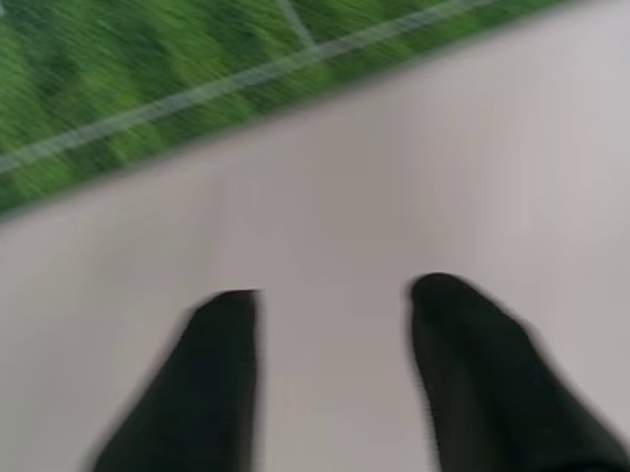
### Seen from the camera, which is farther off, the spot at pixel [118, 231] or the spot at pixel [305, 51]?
the spot at pixel [305, 51]

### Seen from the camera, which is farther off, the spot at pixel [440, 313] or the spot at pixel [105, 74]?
the spot at pixel [105, 74]

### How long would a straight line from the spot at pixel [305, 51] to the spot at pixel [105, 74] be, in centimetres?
5.4 cm

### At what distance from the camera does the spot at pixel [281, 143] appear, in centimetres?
16.7 cm

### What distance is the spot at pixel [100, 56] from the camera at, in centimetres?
17.2 cm

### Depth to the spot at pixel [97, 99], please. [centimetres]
16.7 cm

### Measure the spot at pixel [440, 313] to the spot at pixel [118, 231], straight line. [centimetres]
9.3 cm

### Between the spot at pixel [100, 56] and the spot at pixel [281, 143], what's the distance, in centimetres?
5.4 cm

